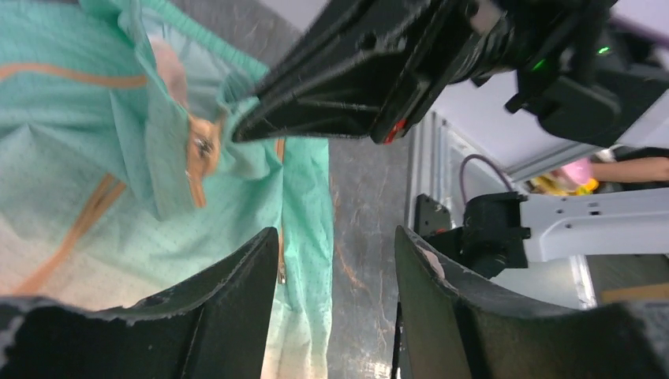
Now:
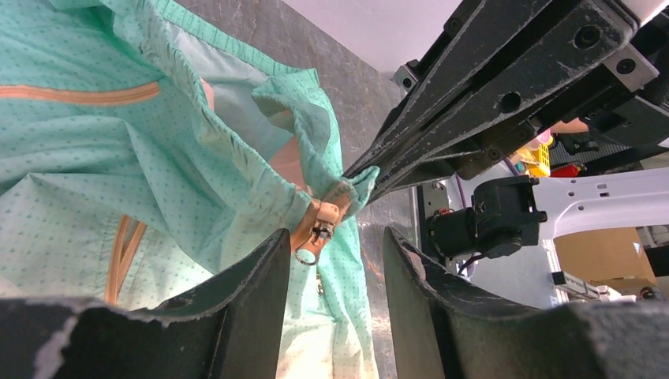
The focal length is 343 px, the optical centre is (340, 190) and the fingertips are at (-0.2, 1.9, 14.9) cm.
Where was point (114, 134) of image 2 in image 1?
[105, 104]
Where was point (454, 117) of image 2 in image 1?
[323, 57]
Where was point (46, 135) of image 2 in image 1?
[51, 98]
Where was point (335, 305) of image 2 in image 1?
[293, 294]
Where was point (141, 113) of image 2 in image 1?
[138, 96]
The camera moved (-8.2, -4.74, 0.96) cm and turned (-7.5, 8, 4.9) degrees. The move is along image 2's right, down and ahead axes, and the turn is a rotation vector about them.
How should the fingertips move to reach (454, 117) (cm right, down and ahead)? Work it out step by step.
Match in image 1: (323, 57)
Lens distortion: small
Corrected for the turn = (323, 57) rotated by (7.5, -8, -4.9) degrees = (257, 3)
Parallax in x = 257 - 454 = -197 px
Pixels from centre = 257 - 340 = -83 px
Depth = (focal length · move right - pixels from centre · move ahead) / parallax = (343 · (-8.2) - (-83) · 0.96) / (-197) = (-2812.6 - (-79.68)) / (-197) = -2732.92 / (-197) = 13.9 cm
Right of the camera = (x - centre x) · depth / focal length = (454 - 340) · 13.9 / 343 = 4.6 cm
Down from the camera = (y - centre y) · depth / focal length = (117 - 190) · 13.9 / 343 = -3.0 cm
From the fingertips = (right, down, depth) - fingertips = (4.6, -3.0, 13.9) - (-0.2, 1.9, 14.9) = (4.8, -4.9, -1.0) cm
Would the fingertips close on that exact spot? no
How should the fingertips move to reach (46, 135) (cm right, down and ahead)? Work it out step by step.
Match in image 1: (51, 98)
Lens distortion: small
Corrected for the turn = (51, 98) rotated by (7.5, -8, -4.9) degrees = (-70, 62)
Parallax in x = -70 - 46 = -116 px
Pixels from centre = -70 - 340 = -410 px
Depth = (focal length · move right - pixels from centre · move ahead) / parallax = (343 · (-8.2) - (-410) · 0.96) / (-116) = (-2812.6 - (-393.6)) / (-116) = -2419 / (-116) = 20.9 cm
Right of the camera ≈ -18.1 cm
Down from the camera ≈ -3.4 cm
From the fingertips = (right, down, depth) - fingertips = (-18.1, -3.4, 20.9) - (-0.2, 1.9, 14.9) = (-17.9, -5.3, 6.0) cm
Would the fingertips close on that exact spot? no
